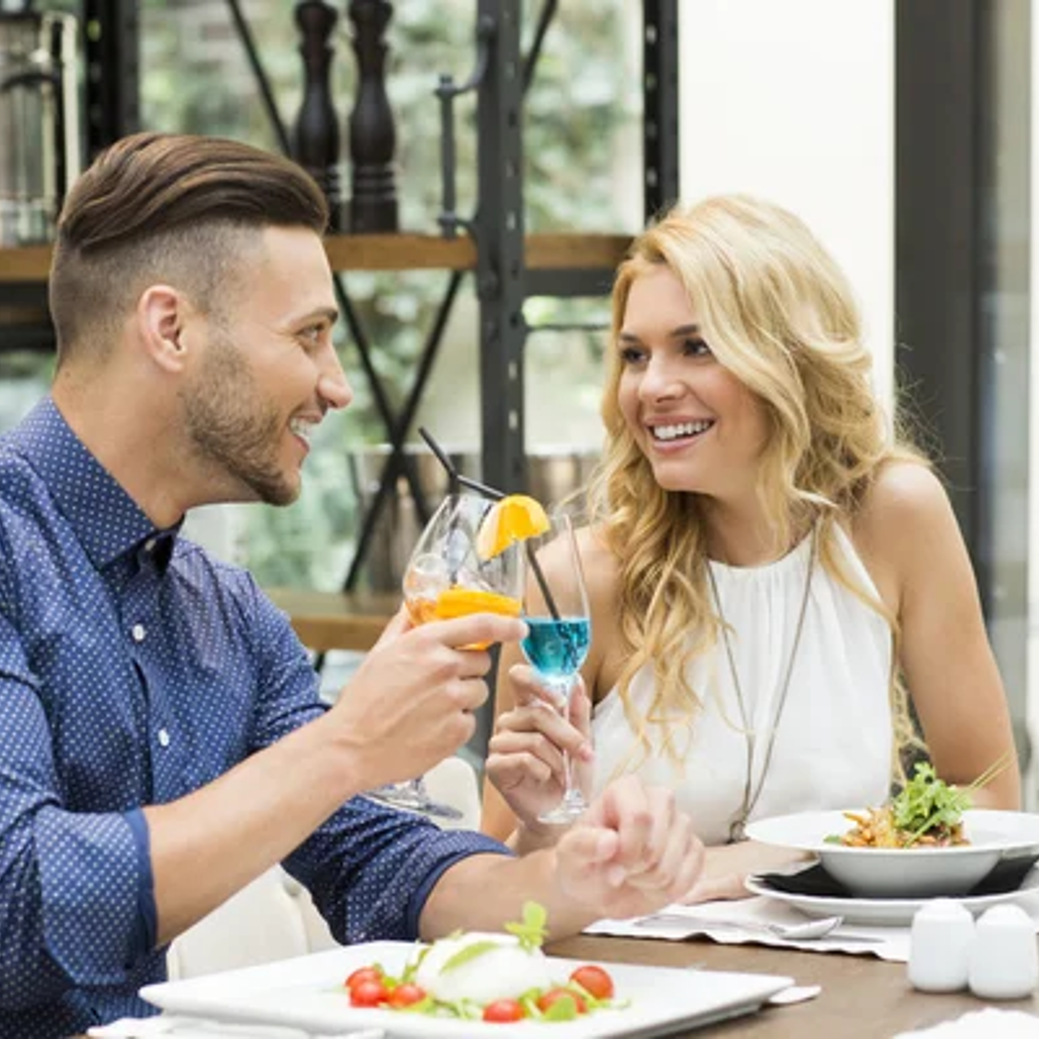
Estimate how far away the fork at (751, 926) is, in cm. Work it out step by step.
Opposite edges: (628, 926), (842, 927)
Physical size: about 15.1 cm
Size in pixels = sqrt((842 - 628)^2 + (927 - 926)^2) = 214 px
Focal length: about 4040 px
Distance = focal length * physical size / size in pixels = 4040 * 15.1 / 214 = 285.1 cm
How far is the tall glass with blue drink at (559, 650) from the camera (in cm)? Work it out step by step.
Opposite edges: (555, 515), (555, 826)
Physical size: about 22.3 cm
Size in pixels = 826 - 515 = 311 px
Distance = focal length * physical size / size in pixels = 4040 * 22.3 / 311 = 289.7 cm
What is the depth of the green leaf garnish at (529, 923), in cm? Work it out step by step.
Opposite edges: (529, 901), (528, 951)
Physical size: about 3.1 cm
Size in pixels = sqrt((529 - 528)^2 + (951 - 901)^2) = 50 px
Distance = focal length * physical size / size in pixels = 4040 * 3.1 / 50 = 250.5 cm
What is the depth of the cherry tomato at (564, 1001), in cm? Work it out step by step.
Opposite edges: (537, 1000), (585, 1005)
Physical size: about 3.0 cm
Size in pixels = sqrt((585 - 537)^2 + (1005 - 1000)^2) = 48 px
Distance = focal length * physical size / size in pixels = 4040 * 3.0 / 48 = 252.5 cm
